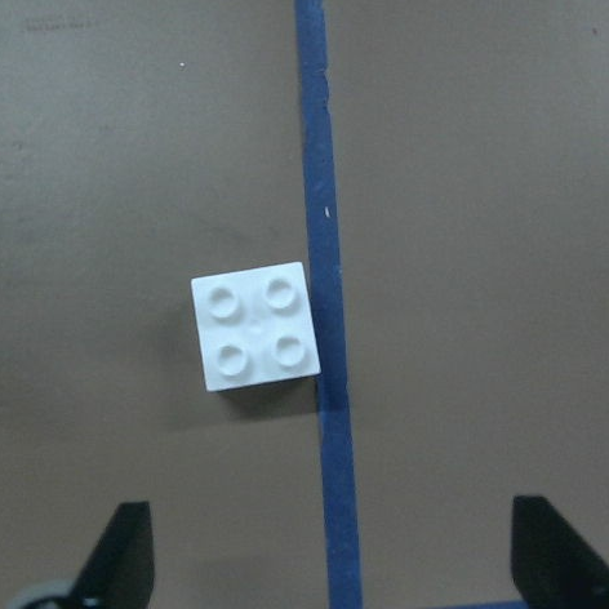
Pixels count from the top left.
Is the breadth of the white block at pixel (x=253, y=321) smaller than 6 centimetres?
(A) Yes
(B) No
A
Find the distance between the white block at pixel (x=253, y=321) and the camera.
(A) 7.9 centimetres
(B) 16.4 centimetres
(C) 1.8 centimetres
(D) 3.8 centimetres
B
